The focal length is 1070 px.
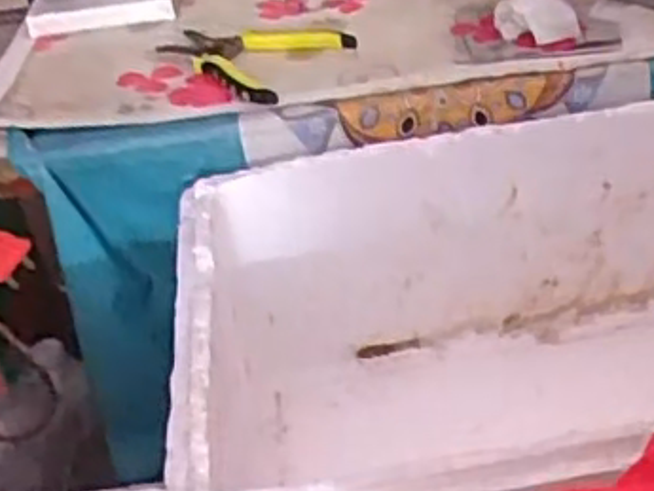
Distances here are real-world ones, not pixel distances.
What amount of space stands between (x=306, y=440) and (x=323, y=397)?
1.62 inches

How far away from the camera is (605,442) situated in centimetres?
54.6

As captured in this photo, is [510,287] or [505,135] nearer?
[505,135]

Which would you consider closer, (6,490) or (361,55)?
(361,55)

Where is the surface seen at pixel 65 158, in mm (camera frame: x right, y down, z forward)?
(-187, -65, 825)

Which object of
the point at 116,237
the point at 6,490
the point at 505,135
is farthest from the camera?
the point at 6,490

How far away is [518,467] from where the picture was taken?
1.789 feet

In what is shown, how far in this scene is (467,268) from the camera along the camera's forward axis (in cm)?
87.0

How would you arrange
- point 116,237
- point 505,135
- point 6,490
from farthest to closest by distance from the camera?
1. point 6,490
2. point 116,237
3. point 505,135

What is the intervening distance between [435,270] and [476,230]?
0.162ft

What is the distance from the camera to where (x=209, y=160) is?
830 mm

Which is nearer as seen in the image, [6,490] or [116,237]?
[116,237]

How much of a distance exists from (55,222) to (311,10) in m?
0.285

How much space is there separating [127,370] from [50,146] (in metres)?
0.201

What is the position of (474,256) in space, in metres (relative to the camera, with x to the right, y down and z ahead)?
(0.121, 0.009, 0.863)

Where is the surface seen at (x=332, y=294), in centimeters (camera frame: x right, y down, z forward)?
(0.8, 3.9, 87.4)

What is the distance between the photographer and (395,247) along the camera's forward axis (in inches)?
33.72

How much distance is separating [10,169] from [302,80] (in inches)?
8.81

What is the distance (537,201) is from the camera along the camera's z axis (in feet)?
2.735

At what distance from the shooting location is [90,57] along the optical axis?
92.5cm

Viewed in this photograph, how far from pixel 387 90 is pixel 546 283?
8.32 inches

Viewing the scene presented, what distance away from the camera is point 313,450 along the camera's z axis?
84.8cm

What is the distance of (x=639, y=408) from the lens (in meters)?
0.849
